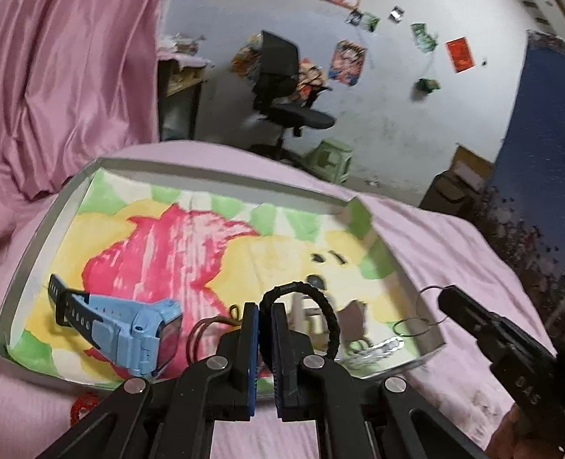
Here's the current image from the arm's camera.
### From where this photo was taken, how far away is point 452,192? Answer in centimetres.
roughly 127.5cm

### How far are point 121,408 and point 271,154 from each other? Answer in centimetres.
roughly 187.8cm

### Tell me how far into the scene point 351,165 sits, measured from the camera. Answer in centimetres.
roughly 224.4cm

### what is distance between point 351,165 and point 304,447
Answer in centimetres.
roughly 231.2cm

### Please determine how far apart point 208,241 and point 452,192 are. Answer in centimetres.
roughly 148.4cm

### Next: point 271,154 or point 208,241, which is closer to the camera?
point 208,241

